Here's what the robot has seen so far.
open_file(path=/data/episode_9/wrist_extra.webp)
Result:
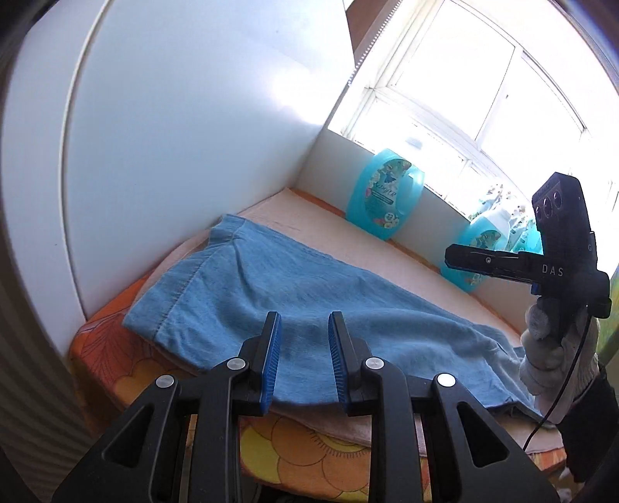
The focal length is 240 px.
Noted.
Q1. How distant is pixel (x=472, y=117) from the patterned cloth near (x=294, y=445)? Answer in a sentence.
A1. The segment joining the patterned cloth near (x=294, y=445) and pixel (x=472, y=117) has a length of 1671 millimeters.

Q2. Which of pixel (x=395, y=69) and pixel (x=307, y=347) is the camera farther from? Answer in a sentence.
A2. Ranking pixel (x=395, y=69) and pixel (x=307, y=347) by depth, the farther comes out as pixel (x=395, y=69).

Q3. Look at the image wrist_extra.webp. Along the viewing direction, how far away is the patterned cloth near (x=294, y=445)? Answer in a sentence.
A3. The picture puts the patterned cloth near (x=294, y=445) at a depth of 133 millimeters.

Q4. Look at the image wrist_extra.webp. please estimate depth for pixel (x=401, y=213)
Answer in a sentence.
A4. The camera sees pixel (x=401, y=213) at a depth of 580 millimeters.

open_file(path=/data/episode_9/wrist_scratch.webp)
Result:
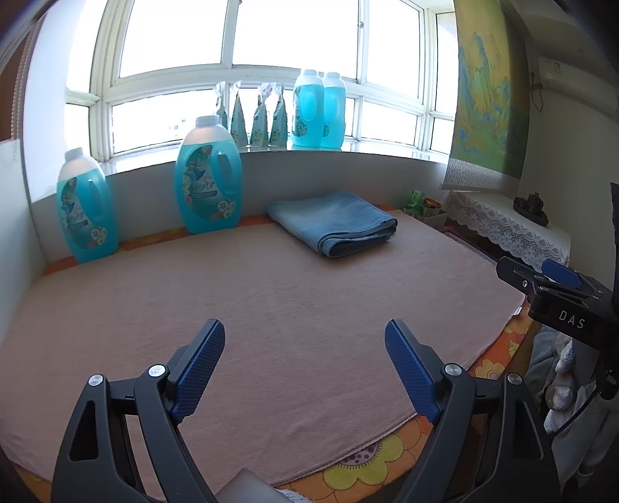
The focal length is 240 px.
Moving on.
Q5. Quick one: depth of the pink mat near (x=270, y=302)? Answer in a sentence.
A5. The distance from the camera to the pink mat near (x=270, y=302) is 346 millimeters.

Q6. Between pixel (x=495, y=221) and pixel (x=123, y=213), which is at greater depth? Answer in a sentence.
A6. Comparing how far pixel (x=495, y=221) and pixel (x=123, y=213) are from the camera, the farther is pixel (x=495, y=221).

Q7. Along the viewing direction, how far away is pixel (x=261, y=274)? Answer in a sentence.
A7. The distance between the lens and pixel (x=261, y=274) is 406 millimeters.

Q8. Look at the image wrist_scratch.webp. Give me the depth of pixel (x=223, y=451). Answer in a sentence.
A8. Pixel (x=223, y=451) lies at roughly 153 millimeters from the camera.

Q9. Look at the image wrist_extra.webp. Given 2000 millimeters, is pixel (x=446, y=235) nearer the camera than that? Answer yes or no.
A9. yes

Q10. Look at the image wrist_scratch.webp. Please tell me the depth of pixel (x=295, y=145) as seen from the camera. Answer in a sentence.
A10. Pixel (x=295, y=145) is at a depth of 740 millimeters.

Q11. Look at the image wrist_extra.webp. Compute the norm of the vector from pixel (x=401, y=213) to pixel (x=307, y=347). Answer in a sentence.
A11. The 3D distance between pixel (x=401, y=213) and pixel (x=307, y=347) comes to 495 millimeters.

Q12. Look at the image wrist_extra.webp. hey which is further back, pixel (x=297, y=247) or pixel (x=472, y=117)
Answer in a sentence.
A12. As for pixel (x=297, y=247) and pixel (x=472, y=117), the farther away is pixel (x=472, y=117).

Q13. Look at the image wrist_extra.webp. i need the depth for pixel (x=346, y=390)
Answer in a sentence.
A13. The camera's distance to pixel (x=346, y=390) comes out to 66 millimeters.

